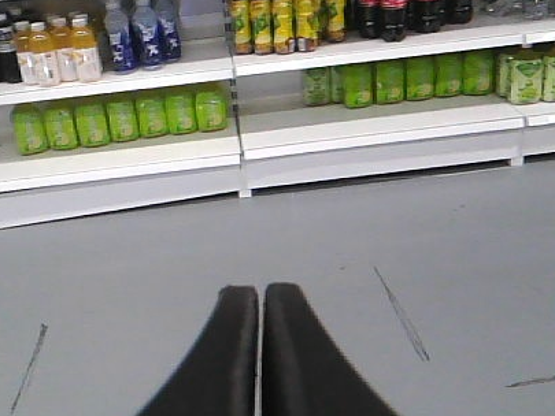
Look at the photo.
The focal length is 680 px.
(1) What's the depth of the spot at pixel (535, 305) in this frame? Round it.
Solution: around 1.6m
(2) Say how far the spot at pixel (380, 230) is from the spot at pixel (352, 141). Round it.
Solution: around 0.3m
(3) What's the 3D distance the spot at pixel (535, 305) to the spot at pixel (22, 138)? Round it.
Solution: around 1.6m
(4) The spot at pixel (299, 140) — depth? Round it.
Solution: around 2.2m
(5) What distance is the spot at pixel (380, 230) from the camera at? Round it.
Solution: around 1.9m
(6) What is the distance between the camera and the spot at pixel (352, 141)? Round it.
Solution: around 2.1m
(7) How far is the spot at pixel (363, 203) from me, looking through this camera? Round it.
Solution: around 2.1m
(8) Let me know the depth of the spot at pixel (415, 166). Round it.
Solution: around 2.2m
